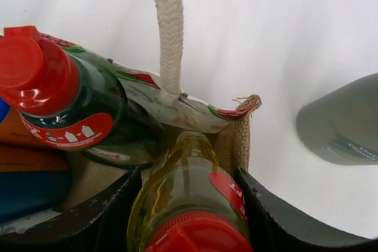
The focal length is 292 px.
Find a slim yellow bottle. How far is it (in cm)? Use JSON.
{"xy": [188, 227], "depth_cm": 7.8}
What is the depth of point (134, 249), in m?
0.098
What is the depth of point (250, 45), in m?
0.324
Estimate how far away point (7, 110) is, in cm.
17.2
